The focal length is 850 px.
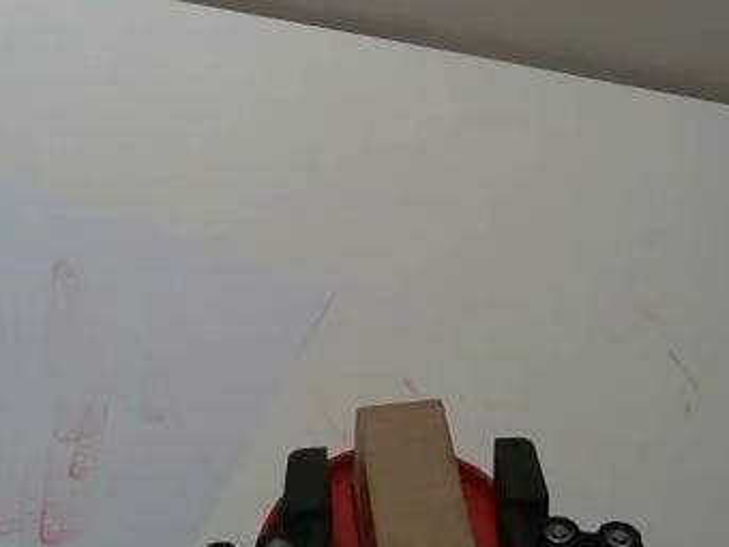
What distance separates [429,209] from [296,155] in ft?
0.181

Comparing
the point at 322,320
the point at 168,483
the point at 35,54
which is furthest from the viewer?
the point at 35,54

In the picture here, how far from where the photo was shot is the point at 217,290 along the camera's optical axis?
0.280 meters

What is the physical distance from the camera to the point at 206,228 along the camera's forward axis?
0.296 meters

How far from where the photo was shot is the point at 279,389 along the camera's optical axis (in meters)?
0.259

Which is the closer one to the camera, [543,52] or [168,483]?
[168,483]

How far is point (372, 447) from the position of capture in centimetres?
15.5

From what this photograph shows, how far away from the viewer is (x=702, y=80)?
0.356 m

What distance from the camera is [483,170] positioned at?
323 millimetres

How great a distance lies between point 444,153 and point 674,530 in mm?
161

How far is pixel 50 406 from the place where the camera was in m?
0.249

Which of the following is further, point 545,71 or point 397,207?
point 545,71

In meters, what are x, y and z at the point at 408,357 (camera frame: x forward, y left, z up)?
(0.270, -0.014, -0.027)

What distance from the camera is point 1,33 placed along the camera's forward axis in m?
0.348

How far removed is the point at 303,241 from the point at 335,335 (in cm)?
4.1

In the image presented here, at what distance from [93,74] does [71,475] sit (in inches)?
6.70

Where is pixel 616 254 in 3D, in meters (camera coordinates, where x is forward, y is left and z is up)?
(0.303, -0.092, 0.007)
